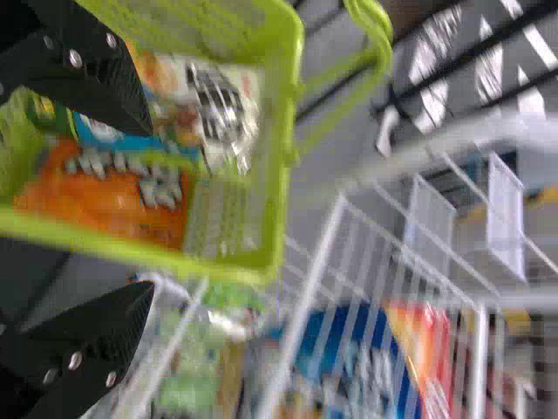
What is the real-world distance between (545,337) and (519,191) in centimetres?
98.9

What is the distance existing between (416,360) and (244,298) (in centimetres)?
47.5

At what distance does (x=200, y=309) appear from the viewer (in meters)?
0.717

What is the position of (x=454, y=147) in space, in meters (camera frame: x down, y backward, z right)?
(-0.045, -0.253, 0.127)

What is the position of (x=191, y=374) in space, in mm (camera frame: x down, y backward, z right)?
(333, -678, -181)

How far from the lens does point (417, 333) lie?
37.0 cm

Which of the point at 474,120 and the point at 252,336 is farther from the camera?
the point at 252,336

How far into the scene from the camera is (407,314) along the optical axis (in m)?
0.377

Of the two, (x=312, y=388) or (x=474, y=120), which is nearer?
(x=474, y=120)

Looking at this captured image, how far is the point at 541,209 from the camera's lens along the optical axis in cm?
165.7

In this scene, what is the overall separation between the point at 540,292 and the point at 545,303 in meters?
0.011

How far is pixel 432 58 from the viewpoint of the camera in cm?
261.8

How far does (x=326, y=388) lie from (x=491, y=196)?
4.893 feet

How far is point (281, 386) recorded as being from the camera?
0.821 feet

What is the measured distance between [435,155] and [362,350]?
0.225 meters

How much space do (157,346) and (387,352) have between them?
0.497m

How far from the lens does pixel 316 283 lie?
11.50 inches

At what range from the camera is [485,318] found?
0.416 metres

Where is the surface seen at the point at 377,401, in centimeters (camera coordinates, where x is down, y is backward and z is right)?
(19.8, -34.6, 9.6)

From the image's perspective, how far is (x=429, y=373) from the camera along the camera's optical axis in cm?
35.7
